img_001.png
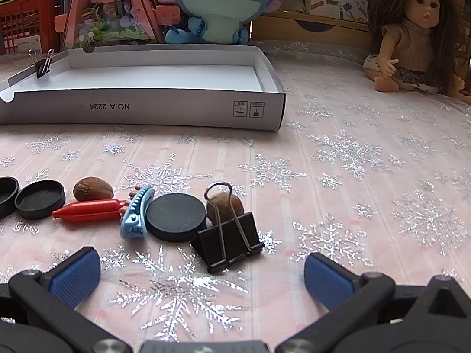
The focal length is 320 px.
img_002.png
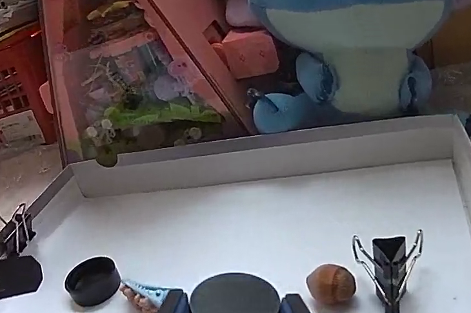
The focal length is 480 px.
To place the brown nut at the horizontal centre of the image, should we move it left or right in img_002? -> left
